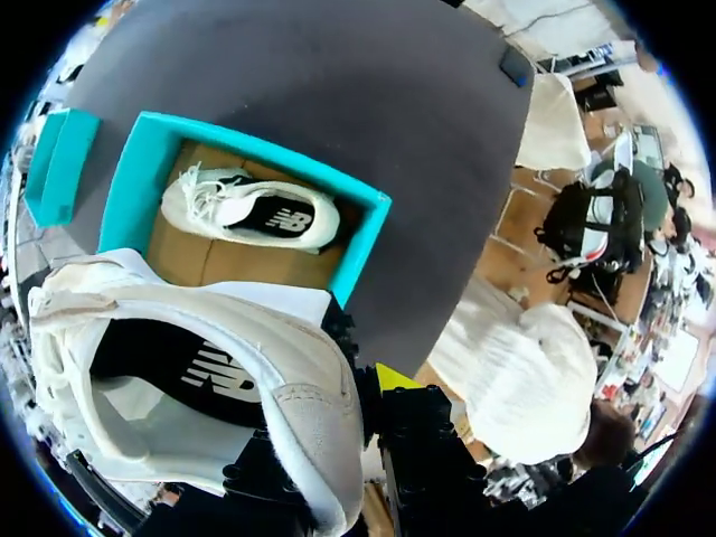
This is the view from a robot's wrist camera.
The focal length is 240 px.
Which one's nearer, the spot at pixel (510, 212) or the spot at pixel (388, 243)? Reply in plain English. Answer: The nearer one is the spot at pixel (388, 243).
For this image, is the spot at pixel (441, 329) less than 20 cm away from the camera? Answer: No.
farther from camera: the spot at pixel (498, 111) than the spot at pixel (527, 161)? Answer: No.
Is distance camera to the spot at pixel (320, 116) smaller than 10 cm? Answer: No.
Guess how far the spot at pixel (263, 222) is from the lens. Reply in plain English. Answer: Its depth is about 30.3 cm.
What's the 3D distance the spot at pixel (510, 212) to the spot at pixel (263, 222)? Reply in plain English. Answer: roughly 142.8 cm
